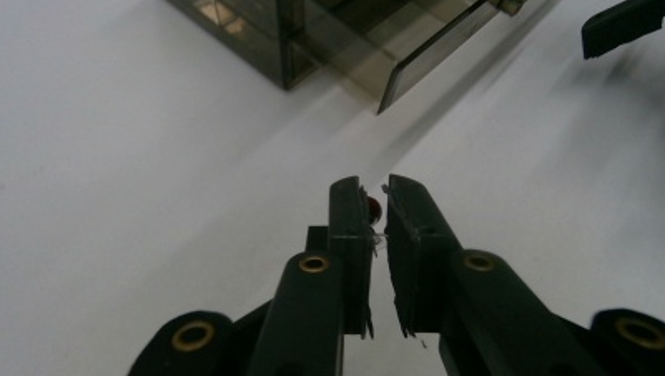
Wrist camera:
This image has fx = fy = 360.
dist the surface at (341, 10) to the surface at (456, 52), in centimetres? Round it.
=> approximately 9 cm
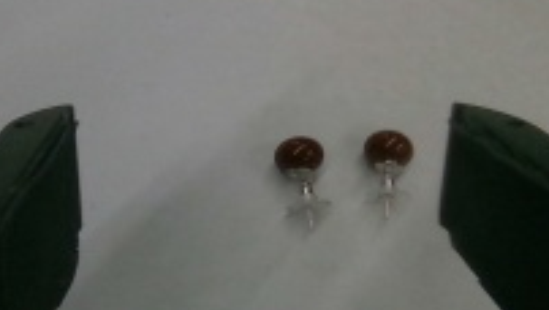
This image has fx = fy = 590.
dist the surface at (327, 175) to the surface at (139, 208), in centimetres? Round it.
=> approximately 5 cm
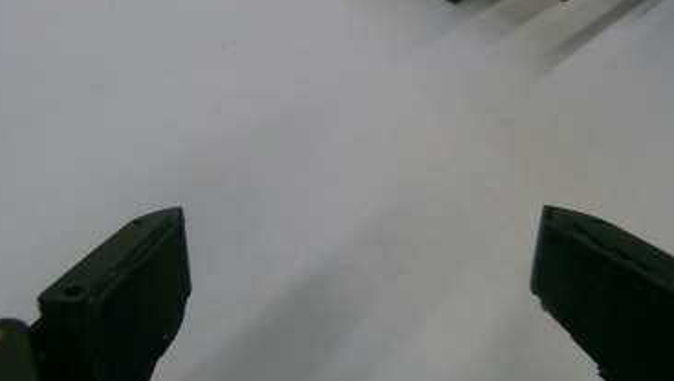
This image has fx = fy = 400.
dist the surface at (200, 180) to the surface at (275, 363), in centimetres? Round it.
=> approximately 9 cm
